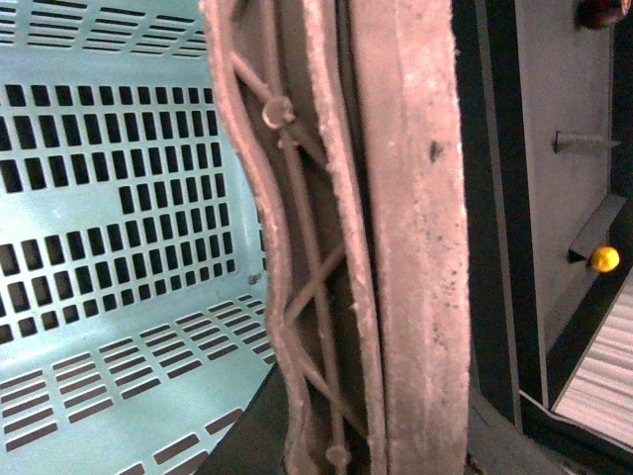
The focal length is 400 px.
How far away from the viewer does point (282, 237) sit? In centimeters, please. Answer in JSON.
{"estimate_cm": 7.5}
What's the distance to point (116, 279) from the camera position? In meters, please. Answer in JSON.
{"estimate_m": 0.312}
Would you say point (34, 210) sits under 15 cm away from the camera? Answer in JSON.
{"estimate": false}
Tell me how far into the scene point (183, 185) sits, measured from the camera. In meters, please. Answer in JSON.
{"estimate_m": 0.336}
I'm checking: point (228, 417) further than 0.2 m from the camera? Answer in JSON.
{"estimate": true}
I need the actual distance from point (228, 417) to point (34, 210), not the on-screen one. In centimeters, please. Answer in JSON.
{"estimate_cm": 19.5}
